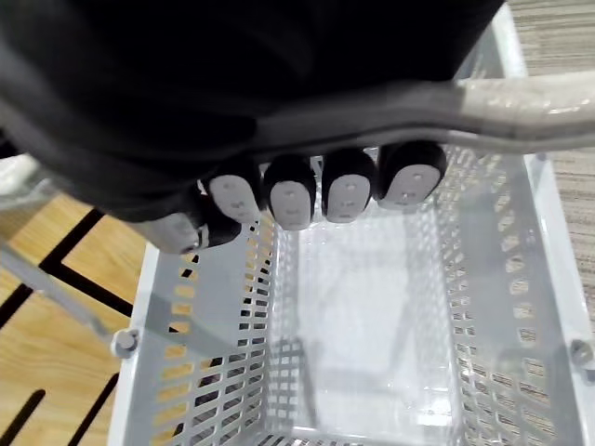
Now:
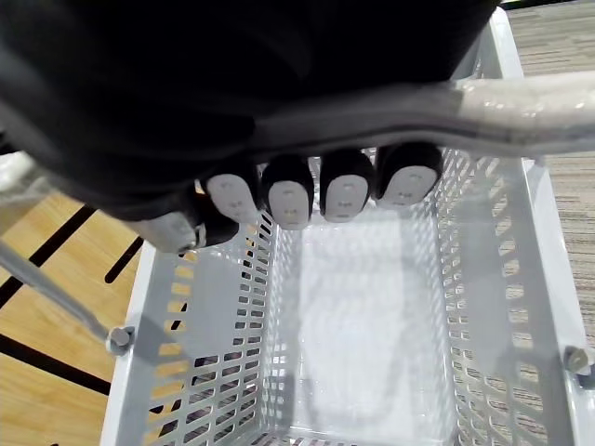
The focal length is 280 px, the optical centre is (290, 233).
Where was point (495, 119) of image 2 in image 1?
on the gripper
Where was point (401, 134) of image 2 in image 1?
on the gripper
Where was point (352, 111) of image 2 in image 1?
on the gripper
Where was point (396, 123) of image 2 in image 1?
on the gripper
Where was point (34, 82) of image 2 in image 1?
on the gripper
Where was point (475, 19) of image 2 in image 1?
on the gripper
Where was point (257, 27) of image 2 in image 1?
on the gripper
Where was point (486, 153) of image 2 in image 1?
on the gripper
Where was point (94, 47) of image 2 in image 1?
on the gripper
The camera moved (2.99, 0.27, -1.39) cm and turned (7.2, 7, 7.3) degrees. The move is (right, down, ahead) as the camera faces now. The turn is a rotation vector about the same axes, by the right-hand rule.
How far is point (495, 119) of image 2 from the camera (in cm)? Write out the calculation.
In image 1: it moves with the camera, so can't triangulate
Depth ≈ 6.2 cm
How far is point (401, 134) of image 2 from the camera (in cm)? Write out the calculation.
In image 1: it moves with the camera, so can't triangulate
Depth ≈ 6.9 cm
